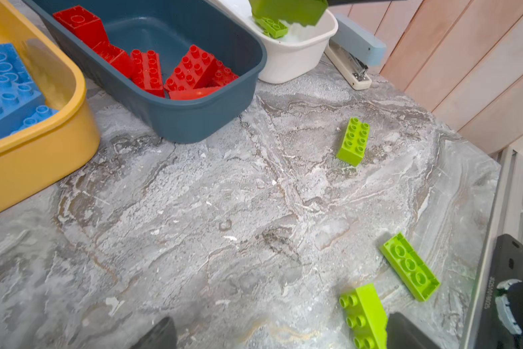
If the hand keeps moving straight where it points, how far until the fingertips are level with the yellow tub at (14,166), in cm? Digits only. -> 9.8
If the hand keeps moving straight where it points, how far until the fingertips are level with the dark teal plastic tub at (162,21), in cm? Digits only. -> 35.6
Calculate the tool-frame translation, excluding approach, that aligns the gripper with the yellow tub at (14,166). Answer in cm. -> left by 19.3, up by 3.4
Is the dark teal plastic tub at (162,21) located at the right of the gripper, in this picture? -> No.
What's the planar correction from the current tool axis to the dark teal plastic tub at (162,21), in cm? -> left by 17.5, up by 15.8
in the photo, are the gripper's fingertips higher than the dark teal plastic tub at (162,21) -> No.
